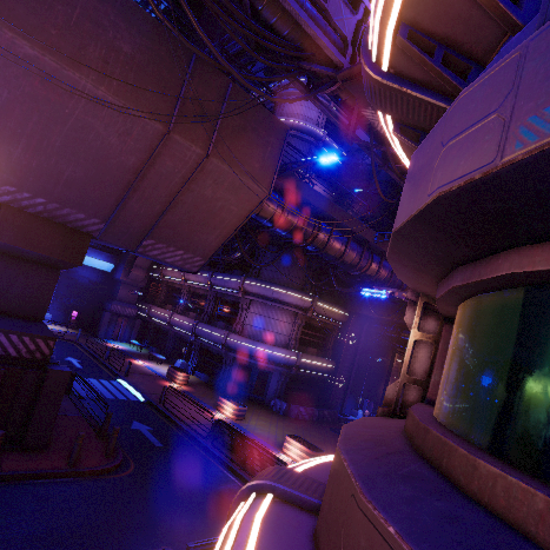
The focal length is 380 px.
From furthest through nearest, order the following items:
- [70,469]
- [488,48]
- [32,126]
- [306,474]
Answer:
[70,469] > [32,126] > [306,474] > [488,48]

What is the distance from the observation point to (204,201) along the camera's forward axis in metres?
13.8

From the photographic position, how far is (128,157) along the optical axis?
11.8 m

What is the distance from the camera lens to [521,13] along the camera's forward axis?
2311 mm

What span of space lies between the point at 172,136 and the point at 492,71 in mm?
11015

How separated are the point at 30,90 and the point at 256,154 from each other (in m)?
6.86

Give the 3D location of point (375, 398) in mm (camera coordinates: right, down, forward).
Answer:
(9974, 12420, 37235)

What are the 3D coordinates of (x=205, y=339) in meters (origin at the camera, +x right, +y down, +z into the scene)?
(-6.04, 5.69, 32.50)

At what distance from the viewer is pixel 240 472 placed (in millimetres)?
15152

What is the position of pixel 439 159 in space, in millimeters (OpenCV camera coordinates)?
(987, -687, 2287)

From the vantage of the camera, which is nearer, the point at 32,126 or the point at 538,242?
the point at 538,242

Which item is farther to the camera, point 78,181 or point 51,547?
point 78,181

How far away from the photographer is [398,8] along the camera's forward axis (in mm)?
3000

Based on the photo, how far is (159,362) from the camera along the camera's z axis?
34.9 m

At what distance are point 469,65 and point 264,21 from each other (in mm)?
9615

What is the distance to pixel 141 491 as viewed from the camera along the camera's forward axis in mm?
11963

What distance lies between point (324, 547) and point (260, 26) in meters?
12.4

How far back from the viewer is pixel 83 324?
4123 cm

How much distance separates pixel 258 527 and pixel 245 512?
0.92 feet

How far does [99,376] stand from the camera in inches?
970

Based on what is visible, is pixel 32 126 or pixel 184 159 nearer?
pixel 32 126

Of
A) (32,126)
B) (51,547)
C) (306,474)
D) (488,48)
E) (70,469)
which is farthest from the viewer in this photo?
(70,469)

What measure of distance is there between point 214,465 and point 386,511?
1577 centimetres
